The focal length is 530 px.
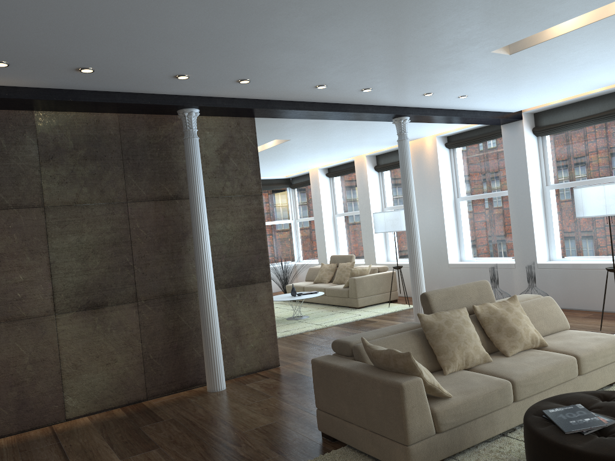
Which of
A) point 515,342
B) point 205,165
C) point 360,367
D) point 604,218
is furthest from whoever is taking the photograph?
point 604,218

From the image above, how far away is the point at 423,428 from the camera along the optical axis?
321 cm

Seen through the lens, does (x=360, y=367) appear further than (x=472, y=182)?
No

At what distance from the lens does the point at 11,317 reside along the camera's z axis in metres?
4.75

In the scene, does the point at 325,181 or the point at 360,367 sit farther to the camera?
the point at 325,181

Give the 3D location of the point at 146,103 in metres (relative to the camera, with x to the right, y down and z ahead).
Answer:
(-1.53, -1.21, 5.07)

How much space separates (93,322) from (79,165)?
152cm

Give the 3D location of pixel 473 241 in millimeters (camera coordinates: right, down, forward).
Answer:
(2985, 200, 9574)

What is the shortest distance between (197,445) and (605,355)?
330 centimetres

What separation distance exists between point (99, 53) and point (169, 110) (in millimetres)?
1491

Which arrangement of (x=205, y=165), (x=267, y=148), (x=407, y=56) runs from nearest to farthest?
(x=407, y=56) < (x=205, y=165) < (x=267, y=148)

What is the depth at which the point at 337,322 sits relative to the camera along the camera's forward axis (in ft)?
28.0

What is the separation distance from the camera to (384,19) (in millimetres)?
3829

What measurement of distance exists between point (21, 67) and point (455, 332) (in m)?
3.86

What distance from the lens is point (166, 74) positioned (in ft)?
15.0

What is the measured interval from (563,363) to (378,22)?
288cm

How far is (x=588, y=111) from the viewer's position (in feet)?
24.9

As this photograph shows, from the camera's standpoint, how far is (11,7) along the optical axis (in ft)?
10.1

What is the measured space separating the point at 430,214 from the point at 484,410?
671cm

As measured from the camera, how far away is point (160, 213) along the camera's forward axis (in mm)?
5517

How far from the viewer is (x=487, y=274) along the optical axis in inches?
353

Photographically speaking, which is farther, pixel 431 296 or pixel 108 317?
pixel 108 317

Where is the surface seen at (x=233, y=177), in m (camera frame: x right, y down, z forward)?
(-0.83, -0.59, 5.98)
